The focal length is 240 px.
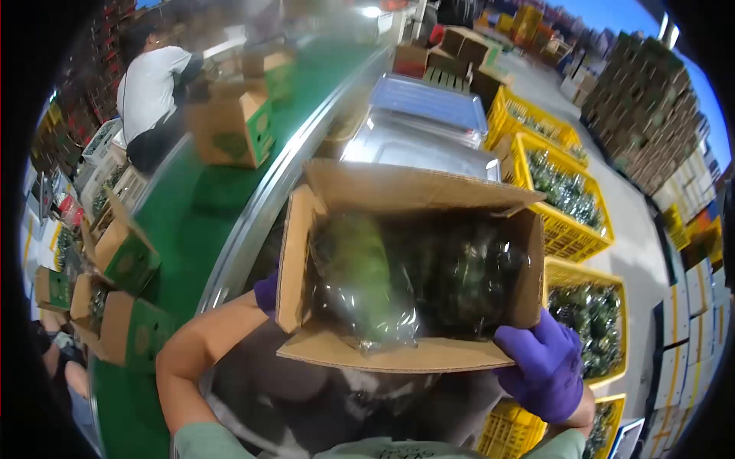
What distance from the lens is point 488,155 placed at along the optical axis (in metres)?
0.535

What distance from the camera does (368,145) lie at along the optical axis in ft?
1.626

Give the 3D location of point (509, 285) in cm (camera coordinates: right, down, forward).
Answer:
(11.0, 4.4, 18.1)

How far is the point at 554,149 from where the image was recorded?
86.2 cm

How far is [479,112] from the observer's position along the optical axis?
1.951 feet

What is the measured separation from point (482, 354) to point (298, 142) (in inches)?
22.86

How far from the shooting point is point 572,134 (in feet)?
3.616

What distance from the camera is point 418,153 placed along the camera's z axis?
1.621ft

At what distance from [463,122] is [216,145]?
0.625 metres

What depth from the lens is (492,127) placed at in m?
1.081

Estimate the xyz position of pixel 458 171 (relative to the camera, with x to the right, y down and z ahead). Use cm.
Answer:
(16.3, -13.6, 47.8)

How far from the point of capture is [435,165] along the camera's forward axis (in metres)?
0.478

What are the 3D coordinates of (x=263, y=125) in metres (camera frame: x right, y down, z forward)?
(-0.266, -0.245, 0.438)

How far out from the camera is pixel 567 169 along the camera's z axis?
90.9 centimetres
